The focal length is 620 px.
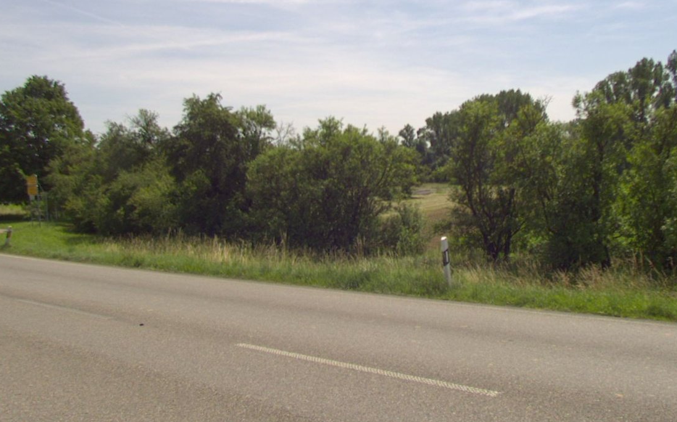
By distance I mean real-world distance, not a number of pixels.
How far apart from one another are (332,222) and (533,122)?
346 inches

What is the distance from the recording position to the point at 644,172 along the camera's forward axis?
51.5 ft

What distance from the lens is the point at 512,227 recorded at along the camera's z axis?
18.9 m

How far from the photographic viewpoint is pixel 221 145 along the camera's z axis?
93.2 feet

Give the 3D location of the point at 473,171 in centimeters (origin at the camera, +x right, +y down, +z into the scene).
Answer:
(426, -121, 1938)

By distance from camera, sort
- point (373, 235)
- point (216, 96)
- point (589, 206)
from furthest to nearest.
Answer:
point (216, 96)
point (373, 235)
point (589, 206)

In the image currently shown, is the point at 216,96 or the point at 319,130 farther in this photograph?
the point at 216,96

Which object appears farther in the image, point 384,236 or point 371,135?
point 371,135

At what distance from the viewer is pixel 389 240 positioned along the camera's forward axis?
22234mm

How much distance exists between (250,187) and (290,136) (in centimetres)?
446

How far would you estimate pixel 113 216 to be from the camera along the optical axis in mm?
35443

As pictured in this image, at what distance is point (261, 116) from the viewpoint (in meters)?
27.9

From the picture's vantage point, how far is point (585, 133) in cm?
1742

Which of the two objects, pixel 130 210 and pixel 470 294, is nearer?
pixel 470 294

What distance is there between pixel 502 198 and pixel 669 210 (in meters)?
5.19

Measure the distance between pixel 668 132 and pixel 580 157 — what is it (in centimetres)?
213

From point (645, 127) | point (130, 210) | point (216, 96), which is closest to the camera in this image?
point (645, 127)

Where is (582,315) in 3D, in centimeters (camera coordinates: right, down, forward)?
(331, 138, 838)

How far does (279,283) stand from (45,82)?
61997 millimetres

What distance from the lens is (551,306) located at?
29.8 feet

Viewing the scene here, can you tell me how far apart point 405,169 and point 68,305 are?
49.5 feet

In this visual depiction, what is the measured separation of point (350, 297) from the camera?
10489 mm

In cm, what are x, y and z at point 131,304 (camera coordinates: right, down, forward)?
(-342, 150, 1015)
